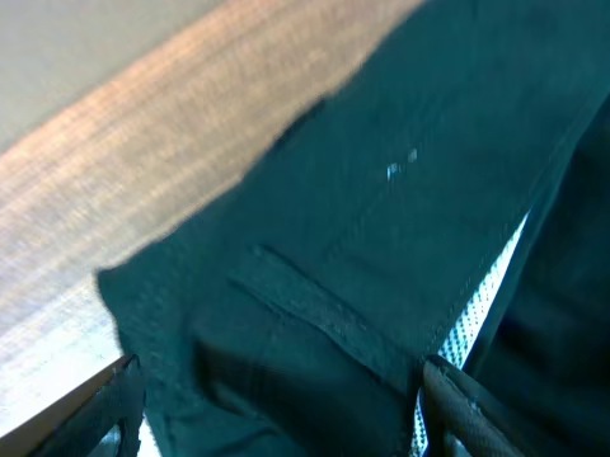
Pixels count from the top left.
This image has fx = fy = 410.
Question: Estimate the distance between the camera and the spot at <142, 38>. Answer in metres. A rough figure will do.
Answer: 0.21

Question: Looking at this photo, what's the depth of the spot at <542, 267>, in metres? A rough figure will do.
Answer: 0.15

Question: The spot at <179, 427> or the spot at <216, 69>, which one's closer?
Answer: spot at <179, 427>

Question: What is the Euclidean distance between the spot at <216, 69> and the spot at <169, 183>, in metres? A rough figure will do.
Answer: 0.06

Question: Tell me the distance from the viewpoint to the spot at <126, 83>. Answer in metres. A rough figure will do.
Answer: 0.22

Question: Quick one: depth of the spot at <403, 283>, in metres? A rough figure will do.
Answer: 0.11

